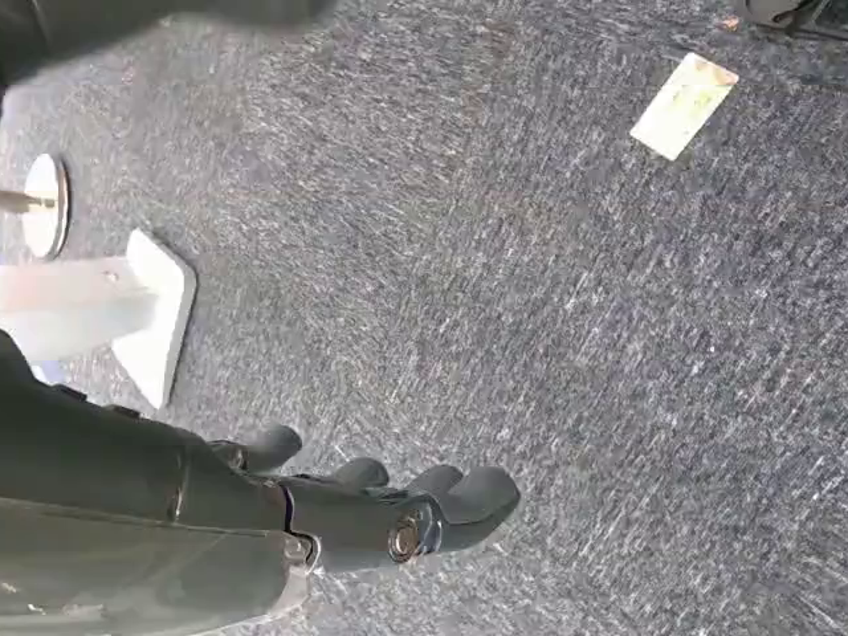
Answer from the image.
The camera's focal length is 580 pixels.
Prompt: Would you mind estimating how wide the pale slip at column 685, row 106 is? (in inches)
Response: Approx. 2.2 inches

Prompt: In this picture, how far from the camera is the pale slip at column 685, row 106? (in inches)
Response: Approx. 21.7 inches

